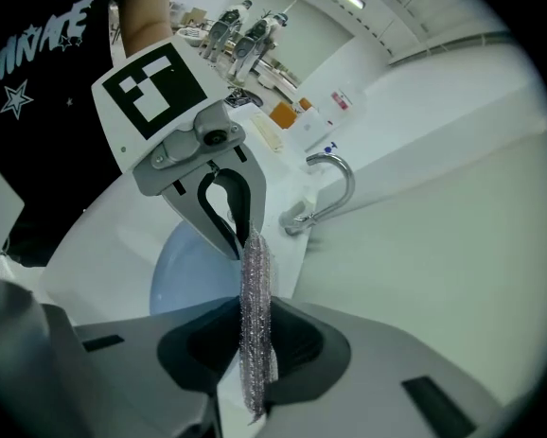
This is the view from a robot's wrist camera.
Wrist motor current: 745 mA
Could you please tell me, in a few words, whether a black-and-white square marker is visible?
Yes, it is.
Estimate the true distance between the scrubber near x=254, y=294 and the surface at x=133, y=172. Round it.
About 14 centimetres, straight-line.
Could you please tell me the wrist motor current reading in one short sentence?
The wrist motor current is 745 mA.
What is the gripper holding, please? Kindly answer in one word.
Scrubber
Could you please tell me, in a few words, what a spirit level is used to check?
Whether a surface is level
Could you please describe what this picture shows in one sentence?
A wrist-style camera view shows gripper jaws holding a sparkly scrubbing pad, with another gripper bearing a black-and-white marker, a blue round dish and a curved metal faucet nearby.
